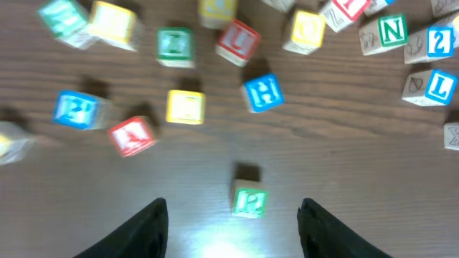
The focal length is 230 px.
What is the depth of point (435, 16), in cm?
26.5
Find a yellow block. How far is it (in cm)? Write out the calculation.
Location: (308, 29)
Endpoints: (293, 25), (323, 31)
Size in pixels = √((323 − 293)² + (31 − 25)²) = 31 px
True size ≈ 3.0 cm
Depth = focal length × true size / size in pixels = 230 × 3.0 / 31 = 22.3 cm
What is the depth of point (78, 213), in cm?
24.6
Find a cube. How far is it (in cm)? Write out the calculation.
Location: (185, 101)
Endpoints: (167, 105), (204, 109)
Size in pixels = √((204 − 167)² + (109 − 105)²) = 37 px
True size ≈ 3.5 cm
Depth = focal length × true size / size in pixels = 230 × 3.5 / 37 = 21.8 cm
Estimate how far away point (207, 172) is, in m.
0.255
